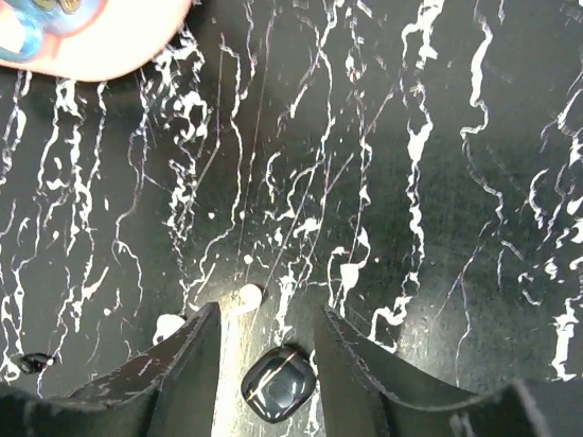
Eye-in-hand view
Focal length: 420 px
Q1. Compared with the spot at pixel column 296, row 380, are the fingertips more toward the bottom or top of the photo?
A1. Top

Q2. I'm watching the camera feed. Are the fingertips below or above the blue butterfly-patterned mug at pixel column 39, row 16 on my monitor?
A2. Below

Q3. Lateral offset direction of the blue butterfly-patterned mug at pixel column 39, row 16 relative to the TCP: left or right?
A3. Left

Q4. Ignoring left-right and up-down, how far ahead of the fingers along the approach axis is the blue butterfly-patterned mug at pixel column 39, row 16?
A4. Roughly 275 mm

